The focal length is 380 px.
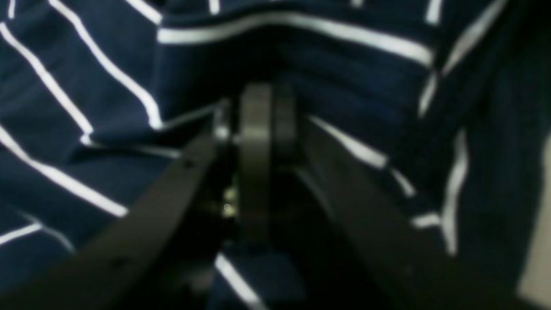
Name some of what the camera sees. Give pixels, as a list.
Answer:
- striped cloth (303, 42)

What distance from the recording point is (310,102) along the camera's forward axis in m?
0.114

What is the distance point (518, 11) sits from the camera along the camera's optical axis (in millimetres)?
105

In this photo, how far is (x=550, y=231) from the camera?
0.108 m

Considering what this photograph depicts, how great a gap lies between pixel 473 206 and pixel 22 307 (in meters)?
0.108

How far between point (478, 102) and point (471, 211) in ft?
0.103

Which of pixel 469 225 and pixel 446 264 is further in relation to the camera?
pixel 469 225

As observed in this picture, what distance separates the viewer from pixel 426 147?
105mm

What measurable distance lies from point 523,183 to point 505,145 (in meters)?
0.011

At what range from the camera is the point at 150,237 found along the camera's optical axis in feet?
0.209

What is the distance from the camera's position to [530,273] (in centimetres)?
11.0

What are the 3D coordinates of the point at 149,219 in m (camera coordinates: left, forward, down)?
(0.023, 0.068, 0.012)

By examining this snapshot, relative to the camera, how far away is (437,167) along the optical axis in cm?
10.7

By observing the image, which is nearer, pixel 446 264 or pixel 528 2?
pixel 446 264

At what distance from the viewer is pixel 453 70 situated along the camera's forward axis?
107 millimetres

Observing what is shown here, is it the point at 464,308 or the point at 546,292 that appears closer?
the point at 464,308

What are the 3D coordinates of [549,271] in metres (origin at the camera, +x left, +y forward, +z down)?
(-0.076, 0.108, 0.032)

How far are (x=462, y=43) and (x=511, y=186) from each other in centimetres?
4.2
